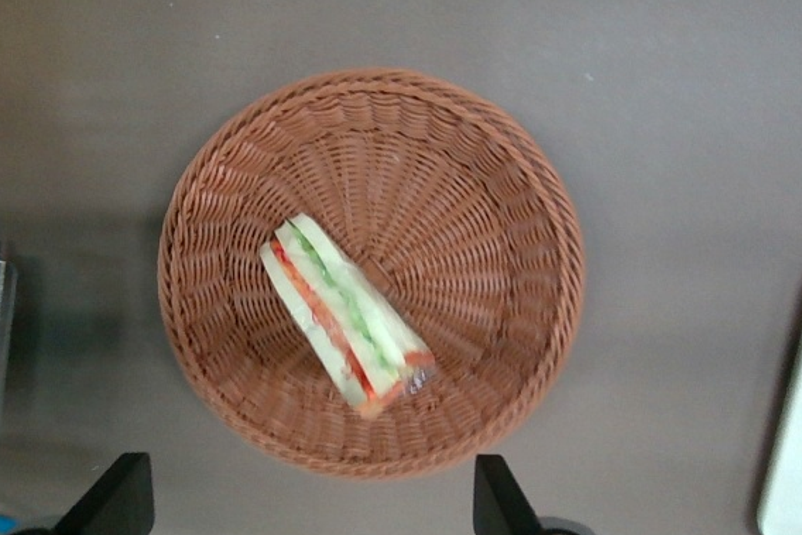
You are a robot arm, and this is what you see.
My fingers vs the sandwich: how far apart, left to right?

5 mm right.

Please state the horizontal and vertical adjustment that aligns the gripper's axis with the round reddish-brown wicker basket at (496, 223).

116 mm right; 58 mm up.

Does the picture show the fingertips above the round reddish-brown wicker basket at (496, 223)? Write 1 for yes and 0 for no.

0.

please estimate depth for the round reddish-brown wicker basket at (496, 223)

406 mm.

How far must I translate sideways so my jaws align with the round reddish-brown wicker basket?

116 mm right.

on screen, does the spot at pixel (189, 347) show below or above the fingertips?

Above.

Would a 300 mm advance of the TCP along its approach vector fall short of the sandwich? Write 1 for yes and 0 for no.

0

